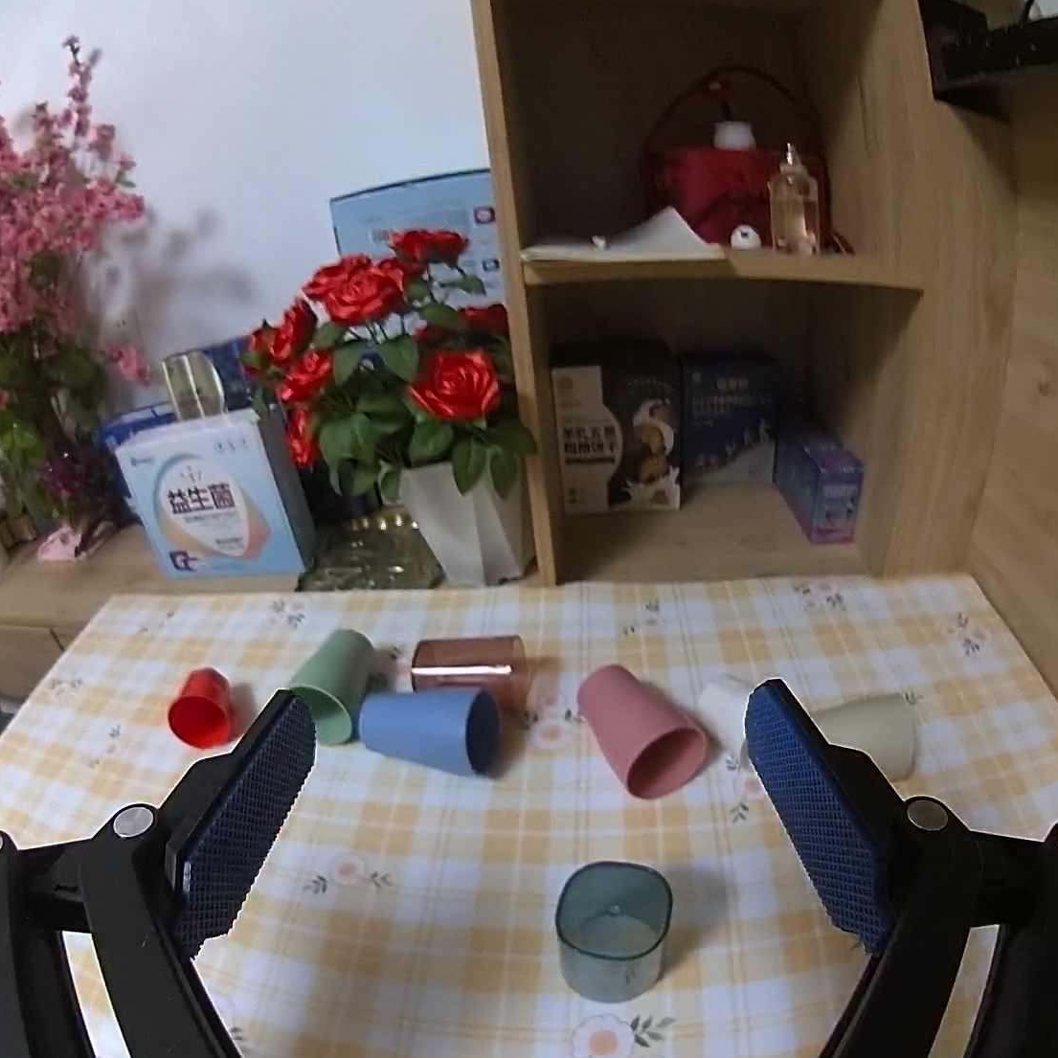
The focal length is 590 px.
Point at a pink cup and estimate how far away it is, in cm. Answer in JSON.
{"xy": [654, 729], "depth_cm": 40.0}
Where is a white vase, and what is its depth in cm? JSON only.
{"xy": [478, 534], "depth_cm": 67.4}
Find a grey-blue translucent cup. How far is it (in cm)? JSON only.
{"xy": [617, 906], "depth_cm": 33.3}
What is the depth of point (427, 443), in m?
0.554
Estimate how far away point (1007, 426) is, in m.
0.491
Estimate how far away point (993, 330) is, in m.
0.458
